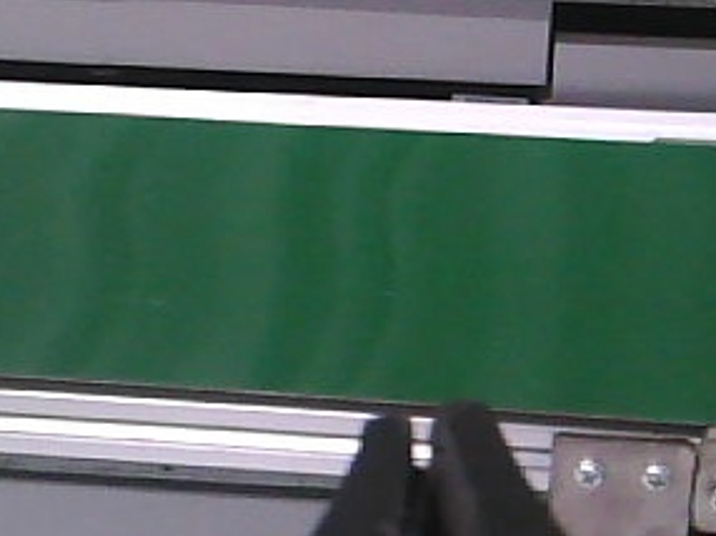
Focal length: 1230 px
> distance camera pixel (241, 457)
In cm, please.
30.8
> Relative to the camera, is pixel (654, 46) farther off than pixel (386, 319)? (yes/no)
yes
> Depth difference? pixel (211, 151) vs. pixel (486, 251). In cm, please.
5.5
> distance pixel (211, 151) and pixel (486, 251)
In cm, please.
10.8
> Roughly how far is pixel (256, 444) from pixel (537, 186) in the actual scene, in cm?
13.4
> Depth to pixel (537, 186), please. In cm, please.
38.8
> Along the viewing direction, how far away is pixel (256, 444), in cm?
30.6
